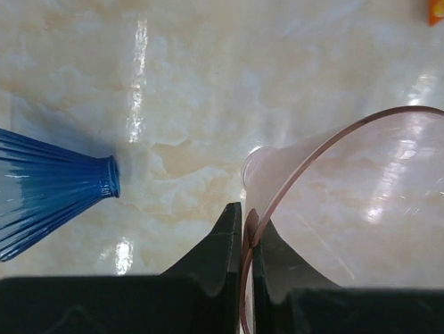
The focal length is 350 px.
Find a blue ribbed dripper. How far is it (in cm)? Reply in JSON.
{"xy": [30, 189], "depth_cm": 22.4}
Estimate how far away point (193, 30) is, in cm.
22.4
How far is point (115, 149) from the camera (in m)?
0.27
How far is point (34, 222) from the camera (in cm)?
23.2
